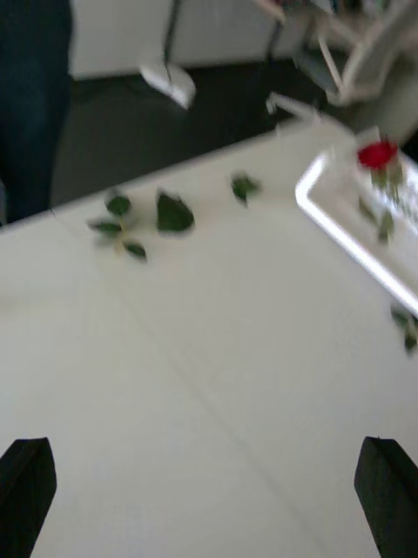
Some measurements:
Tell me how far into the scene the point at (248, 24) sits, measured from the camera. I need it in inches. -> 100.0 in
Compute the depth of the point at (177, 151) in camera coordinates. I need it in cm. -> 199.9 cm
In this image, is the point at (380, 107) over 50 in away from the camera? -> yes
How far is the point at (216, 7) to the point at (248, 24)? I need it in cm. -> 38.7 cm
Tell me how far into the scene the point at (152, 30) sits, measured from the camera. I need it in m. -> 2.102 m
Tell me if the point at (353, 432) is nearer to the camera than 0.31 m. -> no
